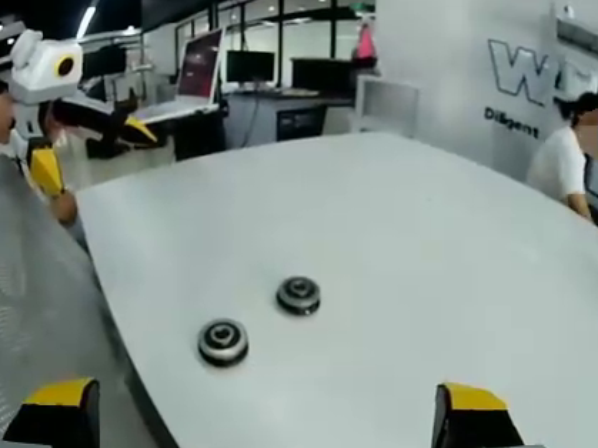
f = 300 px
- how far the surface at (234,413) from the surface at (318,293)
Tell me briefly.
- 14.3 centimeters
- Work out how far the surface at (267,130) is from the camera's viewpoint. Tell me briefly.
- The camera is 214.0 centimeters from the surface at (267,130).
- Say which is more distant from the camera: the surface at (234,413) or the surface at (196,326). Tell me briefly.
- The surface at (196,326).
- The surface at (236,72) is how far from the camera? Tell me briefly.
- It's about 235.1 centimeters away.
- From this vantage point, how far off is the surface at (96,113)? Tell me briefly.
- It's about 25.9 centimeters away.
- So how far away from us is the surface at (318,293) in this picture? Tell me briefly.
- Somewhere near 29.4 centimeters.
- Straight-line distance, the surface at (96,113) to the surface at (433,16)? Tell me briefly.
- Looks like 268.8 centimeters.
